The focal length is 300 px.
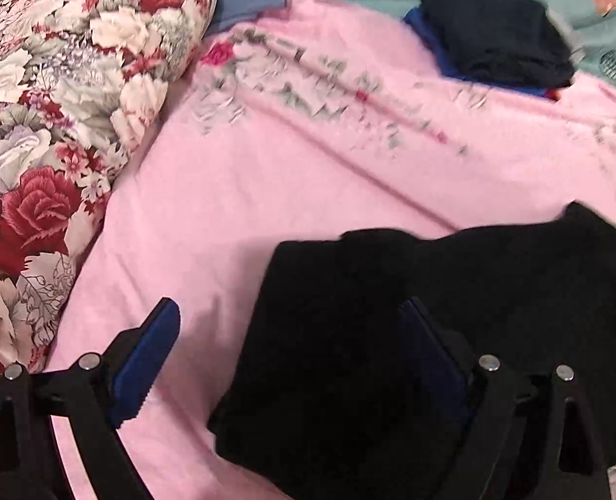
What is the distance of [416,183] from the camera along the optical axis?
233mm

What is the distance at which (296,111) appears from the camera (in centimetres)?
27.1

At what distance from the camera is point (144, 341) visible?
8.3 cm

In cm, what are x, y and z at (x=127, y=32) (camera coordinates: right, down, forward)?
(-17.3, -20.6, 19.4)

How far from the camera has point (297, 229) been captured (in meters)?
0.213

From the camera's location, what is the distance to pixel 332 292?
150mm

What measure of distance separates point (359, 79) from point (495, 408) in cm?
32.8

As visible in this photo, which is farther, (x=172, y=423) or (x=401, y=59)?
(x=401, y=59)

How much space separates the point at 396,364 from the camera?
0.437 ft

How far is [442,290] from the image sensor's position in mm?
160

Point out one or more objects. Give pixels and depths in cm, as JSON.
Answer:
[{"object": "black pants", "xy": [361, 347], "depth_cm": 13.7}]

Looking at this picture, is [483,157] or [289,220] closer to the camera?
[289,220]

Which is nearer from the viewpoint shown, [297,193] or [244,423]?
[244,423]

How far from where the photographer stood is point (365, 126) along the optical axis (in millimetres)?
264

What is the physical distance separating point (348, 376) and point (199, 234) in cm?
14.3

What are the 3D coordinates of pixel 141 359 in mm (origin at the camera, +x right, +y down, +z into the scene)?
(-50, 35, 79)

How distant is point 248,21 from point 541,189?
449mm

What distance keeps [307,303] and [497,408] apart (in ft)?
0.342
